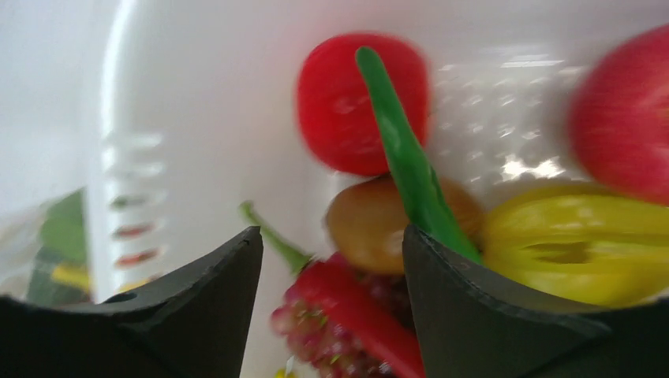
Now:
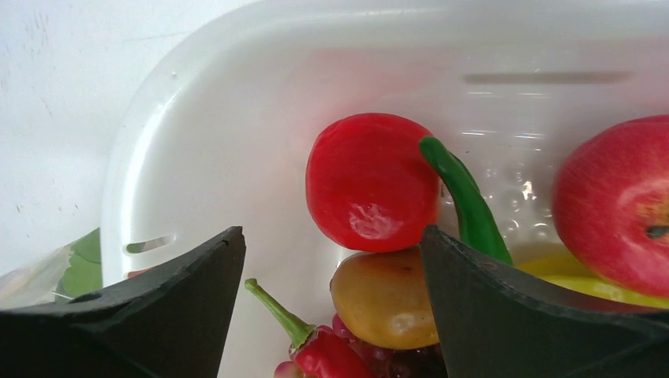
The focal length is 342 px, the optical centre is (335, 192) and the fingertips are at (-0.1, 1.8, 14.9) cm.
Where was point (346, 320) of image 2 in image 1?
[343, 250]
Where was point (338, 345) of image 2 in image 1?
[336, 273]
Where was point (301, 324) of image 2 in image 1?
[299, 250]
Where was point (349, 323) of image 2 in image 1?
[346, 250]
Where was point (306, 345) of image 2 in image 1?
[304, 271]
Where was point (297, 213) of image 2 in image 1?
[286, 143]
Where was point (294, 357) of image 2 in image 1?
[295, 283]
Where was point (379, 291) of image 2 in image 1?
[375, 214]
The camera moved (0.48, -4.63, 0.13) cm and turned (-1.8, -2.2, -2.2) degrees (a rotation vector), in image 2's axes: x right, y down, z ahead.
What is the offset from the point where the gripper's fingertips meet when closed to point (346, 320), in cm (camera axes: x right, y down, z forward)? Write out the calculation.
Same point in image 1: (343, 250)
Lens distortion: small
With the camera's turn undone = (343, 250) rotated by (1.8, 2.2, 2.2) degrees = (354, 240)
Parallax in y = 240 - 320 = -80 px
Pixels from centre = 240 - 192 = 48 px
Depth = (focal length * move down - pixels from centre * move ahead) / parallax = (342 * (-4.63) - 48 * 0.13) / (-80) = (-1583.46 - 6.24) / (-80) = -1589.7 / (-80) = 19.9 cm
Right of the camera = (x - centre x) * depth / focal length = (346 - 335) * 19.9 / 342 = 0.6 cm
Down from the camera = (y - centre y) * depth / focal length = (320 - 192) * 19.9 / 342 = 7.4 cm
Offset = (right, down, depth) - fingertips = (0.6, 7.4, 19.9) - (-0.1, 1.8, 14.9) = (0.7, 5.6, 5.0) cm
Between the fingers? no
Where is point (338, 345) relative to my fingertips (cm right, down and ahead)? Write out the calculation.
Same point in image 1: (336, 273)
Lens distortion: small
With the camera's turn undone = (336, 273) rotated by (1.8, 2.2, 2.2) degrees = (346, 262)
Parallax in y = 262 - 345 = -83 px
Pixels from centre = 262 - 192 = 70 px
Depth = (focal length * move down - pixels from centre * move ahead) / parallax = (342 * (-4.63) - 70 * 0.13) / (-83) = (-1583.46 - 9.1) / (-83) = -1592.56 / (-83) = 19.2 cm
Right of the camera = (x - centre x) * depth / focal length = (338 - 335) * 19.2 / 342 = 0.2 cm
Down from the camera = (y - centre y) * depth / focal length = (345 - 192) * 19.2 / 342 = 8.6 cm
Offset = (right, down, depth) - fingertips = (0.2, 8.6, 19.2) - (-0.1, 1.8, 14.9) = (0.3, 6.8, 4.3) cm
Between the fingers? no
